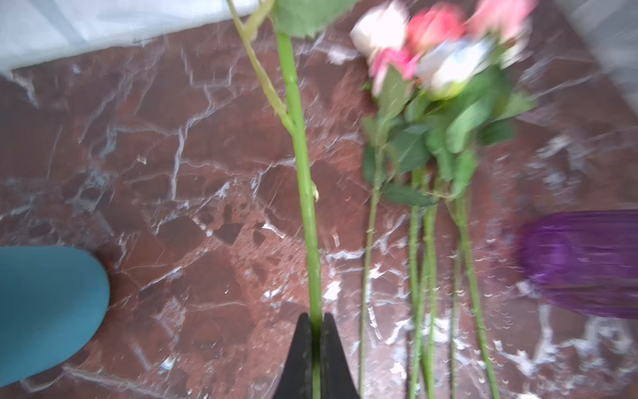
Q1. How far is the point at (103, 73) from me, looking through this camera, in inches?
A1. About 10.9 in.

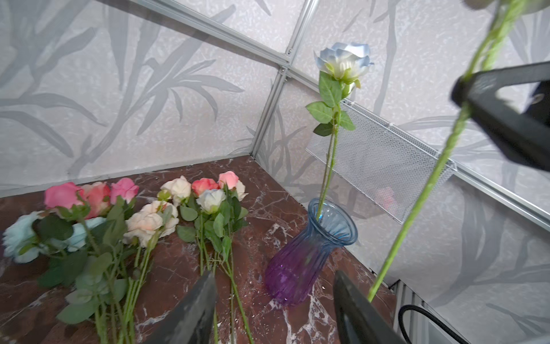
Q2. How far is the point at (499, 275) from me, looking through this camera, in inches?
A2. About 19.7 in.

